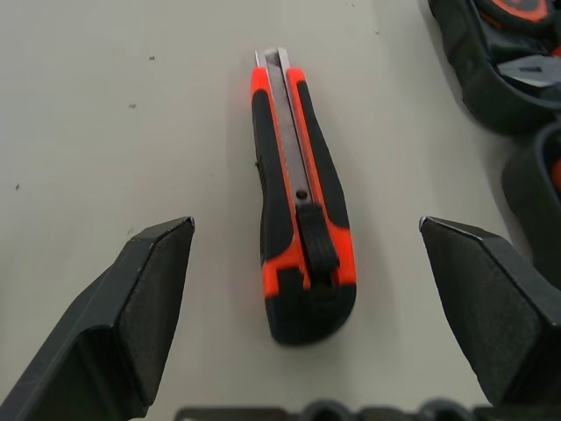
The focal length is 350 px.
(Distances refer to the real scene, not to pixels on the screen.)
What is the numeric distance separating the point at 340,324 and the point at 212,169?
0.290 ft

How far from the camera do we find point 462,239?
82 millimetres

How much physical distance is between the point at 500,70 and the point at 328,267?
0.16 m

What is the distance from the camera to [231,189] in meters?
0.16

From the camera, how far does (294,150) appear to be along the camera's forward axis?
16.3 cm

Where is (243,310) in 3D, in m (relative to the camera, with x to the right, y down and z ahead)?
(-0.015, 0.038, 0.134)

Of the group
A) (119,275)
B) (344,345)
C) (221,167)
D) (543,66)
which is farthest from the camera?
(543,66)

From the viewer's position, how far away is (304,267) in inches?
5.33

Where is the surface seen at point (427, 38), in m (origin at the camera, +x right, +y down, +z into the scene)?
(0.097, -0.116, 0.229)

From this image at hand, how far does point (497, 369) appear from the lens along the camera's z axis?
2.70 inches

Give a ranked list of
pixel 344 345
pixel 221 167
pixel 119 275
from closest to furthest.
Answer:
pixel 119 275, pixel 344 345, pixel 221 167

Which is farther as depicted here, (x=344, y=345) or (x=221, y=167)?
(x=221, y=167)

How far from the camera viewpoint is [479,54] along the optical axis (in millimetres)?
192

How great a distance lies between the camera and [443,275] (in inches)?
3.54

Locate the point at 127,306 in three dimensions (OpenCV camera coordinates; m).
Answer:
(-0.027, 0.017, 0.061)

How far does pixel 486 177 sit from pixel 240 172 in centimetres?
13.0

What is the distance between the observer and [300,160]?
0.526 feet

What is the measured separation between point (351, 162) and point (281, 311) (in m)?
0.09

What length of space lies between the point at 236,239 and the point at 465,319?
0.09 meters

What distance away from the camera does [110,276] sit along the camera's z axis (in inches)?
2.63

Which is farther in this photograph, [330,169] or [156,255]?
[330,169]
